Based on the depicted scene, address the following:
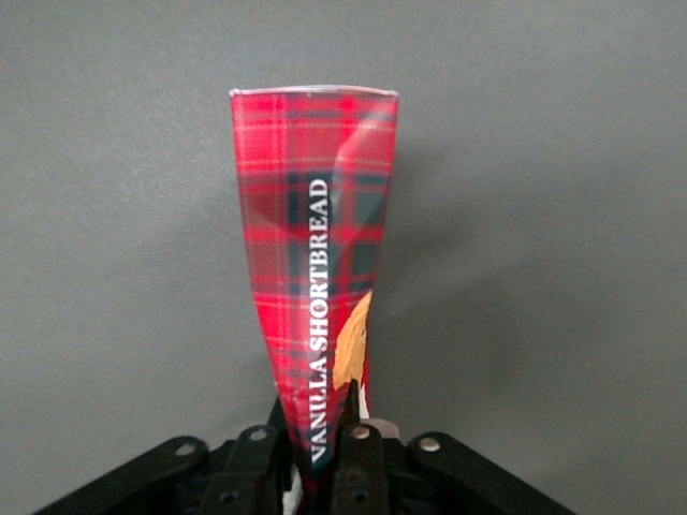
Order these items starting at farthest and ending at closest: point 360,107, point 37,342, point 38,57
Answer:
1. point 37,342
2. point 38,57
3. point 360,107

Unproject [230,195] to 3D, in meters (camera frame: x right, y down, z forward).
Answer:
(-0.057, -0.033, 0.203)

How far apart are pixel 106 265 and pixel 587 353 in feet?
0.844

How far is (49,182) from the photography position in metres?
0.199

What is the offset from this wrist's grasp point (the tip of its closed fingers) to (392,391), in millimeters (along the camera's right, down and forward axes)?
(37, 17, 61)

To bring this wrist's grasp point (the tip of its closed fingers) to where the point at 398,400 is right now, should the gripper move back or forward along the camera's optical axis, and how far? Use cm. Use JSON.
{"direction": "forward", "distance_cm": 6.2}

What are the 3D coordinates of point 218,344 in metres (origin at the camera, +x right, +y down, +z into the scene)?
(-0.067, 0.043, 0.217)

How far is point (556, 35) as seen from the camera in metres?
0.196

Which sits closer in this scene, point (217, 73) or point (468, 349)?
point (217, 73)

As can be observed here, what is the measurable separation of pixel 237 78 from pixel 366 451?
0.169m

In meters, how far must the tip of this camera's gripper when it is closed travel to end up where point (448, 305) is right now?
0.090

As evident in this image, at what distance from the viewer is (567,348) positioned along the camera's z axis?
225 mm

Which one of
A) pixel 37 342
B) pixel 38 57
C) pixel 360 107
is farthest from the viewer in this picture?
pixel 37 342

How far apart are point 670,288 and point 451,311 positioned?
11.6 cm

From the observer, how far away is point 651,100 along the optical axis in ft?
0.664

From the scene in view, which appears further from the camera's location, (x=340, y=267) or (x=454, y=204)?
(x=454, y=204)

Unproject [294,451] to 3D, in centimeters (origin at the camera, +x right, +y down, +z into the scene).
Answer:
(-1.5, 5.4, 11.8)

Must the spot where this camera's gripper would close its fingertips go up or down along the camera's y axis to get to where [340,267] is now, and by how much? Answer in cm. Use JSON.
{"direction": "up", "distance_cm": 5.1}

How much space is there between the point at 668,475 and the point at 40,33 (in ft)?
1.308

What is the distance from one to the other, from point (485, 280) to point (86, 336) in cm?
20.9

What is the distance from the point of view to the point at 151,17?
18.7 cm

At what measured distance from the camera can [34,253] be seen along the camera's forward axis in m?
0.205

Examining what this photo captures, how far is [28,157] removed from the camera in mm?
196

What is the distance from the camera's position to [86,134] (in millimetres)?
195

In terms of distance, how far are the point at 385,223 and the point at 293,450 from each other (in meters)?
0.121

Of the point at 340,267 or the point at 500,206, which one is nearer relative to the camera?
the point at 340,267

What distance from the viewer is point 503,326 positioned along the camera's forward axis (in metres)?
0.222
